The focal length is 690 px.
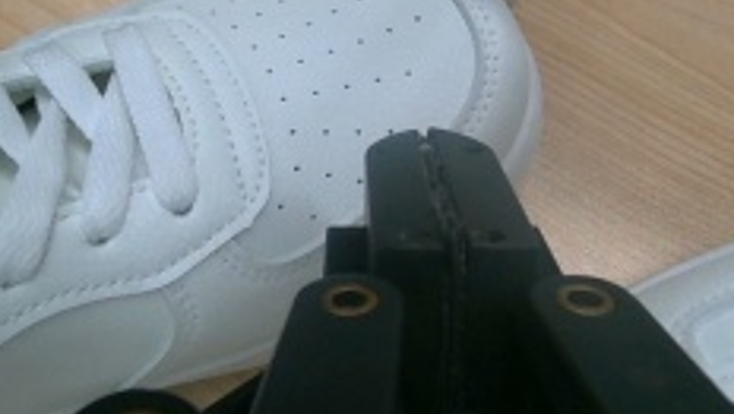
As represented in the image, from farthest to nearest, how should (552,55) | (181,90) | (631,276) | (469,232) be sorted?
(552,55)
(631,276)
(181,90)
(469,232)

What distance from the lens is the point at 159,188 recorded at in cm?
13.0

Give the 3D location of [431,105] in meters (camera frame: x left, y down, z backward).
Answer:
(-0.014, -0.023, -0.153)

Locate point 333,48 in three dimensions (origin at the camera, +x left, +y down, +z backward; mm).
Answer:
(7, -36, -153)

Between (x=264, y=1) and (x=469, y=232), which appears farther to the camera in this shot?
(x=264, y=1)

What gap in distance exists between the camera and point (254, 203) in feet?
0.452

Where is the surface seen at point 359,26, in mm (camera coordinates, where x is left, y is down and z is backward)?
(2, -42, -156)

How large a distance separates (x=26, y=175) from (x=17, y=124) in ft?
0.040

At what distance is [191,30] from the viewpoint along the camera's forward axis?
15.0 cm

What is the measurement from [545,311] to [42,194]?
0.306 ft

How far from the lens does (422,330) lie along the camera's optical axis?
81mm

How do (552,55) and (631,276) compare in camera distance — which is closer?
(631,276)

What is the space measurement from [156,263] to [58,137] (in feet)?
0.102

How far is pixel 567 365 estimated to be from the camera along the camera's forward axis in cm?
6.3

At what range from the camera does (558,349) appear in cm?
6.5

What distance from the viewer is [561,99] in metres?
0.212

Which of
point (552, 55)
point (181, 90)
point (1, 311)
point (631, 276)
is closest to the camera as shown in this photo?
point (1, 311)

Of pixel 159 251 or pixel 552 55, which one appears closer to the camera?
pixel 159 251

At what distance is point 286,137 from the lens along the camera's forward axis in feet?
0.469

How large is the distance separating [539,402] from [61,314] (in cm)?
8.9

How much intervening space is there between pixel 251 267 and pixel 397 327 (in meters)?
0.076

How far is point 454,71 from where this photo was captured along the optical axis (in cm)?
15.4

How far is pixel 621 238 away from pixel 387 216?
13.2 centimetres
